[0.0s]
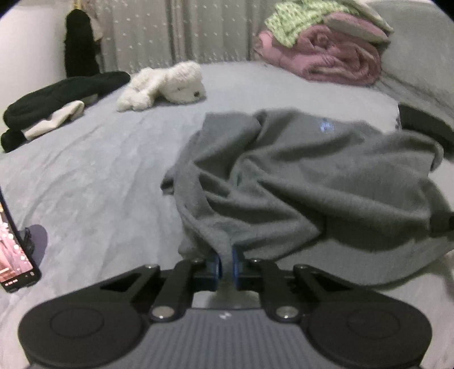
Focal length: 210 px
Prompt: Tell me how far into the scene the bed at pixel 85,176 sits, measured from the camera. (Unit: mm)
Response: 285

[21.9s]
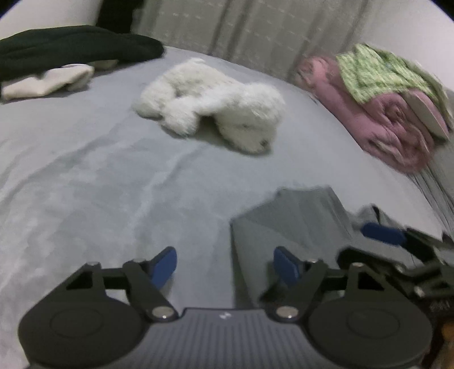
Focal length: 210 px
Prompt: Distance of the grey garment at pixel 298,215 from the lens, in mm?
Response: 274

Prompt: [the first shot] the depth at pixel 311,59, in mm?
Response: 753

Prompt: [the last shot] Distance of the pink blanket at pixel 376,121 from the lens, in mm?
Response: 662

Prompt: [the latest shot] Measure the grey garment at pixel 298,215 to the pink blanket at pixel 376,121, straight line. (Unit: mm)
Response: 737

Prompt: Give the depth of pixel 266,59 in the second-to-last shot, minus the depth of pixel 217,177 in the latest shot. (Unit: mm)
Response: 894

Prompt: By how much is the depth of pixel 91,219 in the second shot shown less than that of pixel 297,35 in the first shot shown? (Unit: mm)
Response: 558

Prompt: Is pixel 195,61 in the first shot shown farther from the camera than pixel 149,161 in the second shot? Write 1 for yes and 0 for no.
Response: 1

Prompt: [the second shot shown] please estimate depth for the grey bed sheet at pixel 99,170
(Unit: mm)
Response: 222

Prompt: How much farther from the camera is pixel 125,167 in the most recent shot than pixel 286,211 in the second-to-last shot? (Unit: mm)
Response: 59

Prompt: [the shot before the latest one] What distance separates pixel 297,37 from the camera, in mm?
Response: 741

